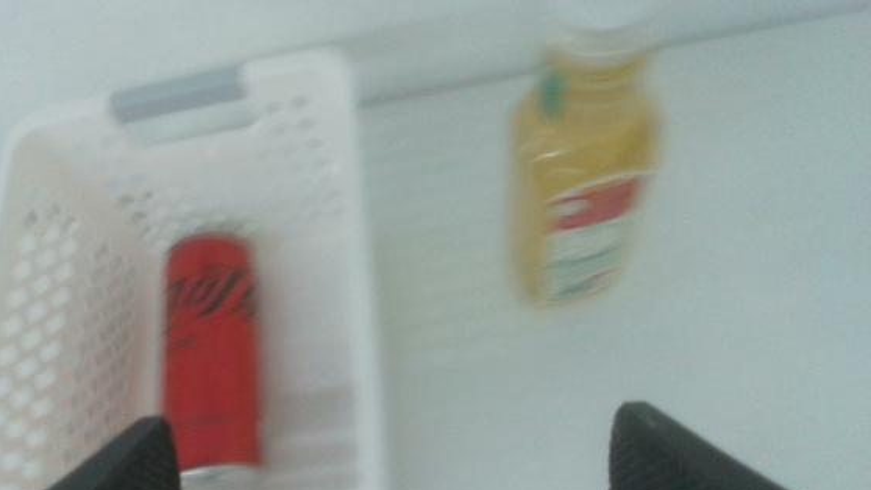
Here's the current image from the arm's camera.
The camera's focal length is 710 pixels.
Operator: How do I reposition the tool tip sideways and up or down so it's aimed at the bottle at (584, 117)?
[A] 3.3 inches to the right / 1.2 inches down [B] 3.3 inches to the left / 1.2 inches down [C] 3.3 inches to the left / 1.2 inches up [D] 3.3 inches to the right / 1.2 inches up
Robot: [D]
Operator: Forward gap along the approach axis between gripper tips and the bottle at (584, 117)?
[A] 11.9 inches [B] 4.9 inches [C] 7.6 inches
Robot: [C]
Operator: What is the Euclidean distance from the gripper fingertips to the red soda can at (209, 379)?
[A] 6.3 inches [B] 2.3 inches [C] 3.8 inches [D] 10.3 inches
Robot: [D]
